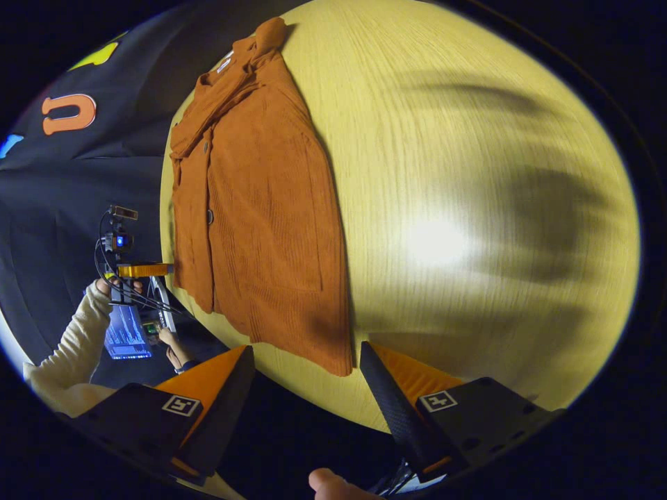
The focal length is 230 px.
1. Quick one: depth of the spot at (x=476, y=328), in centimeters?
~10.2 cm
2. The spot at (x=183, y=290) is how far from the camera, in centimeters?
~45.8 cm
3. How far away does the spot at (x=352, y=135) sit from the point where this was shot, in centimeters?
~14.0 cm
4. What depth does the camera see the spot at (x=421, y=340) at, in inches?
~4.9 in
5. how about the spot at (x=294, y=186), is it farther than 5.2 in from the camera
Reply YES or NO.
YES
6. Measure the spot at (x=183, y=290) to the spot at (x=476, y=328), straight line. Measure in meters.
~0.583 m
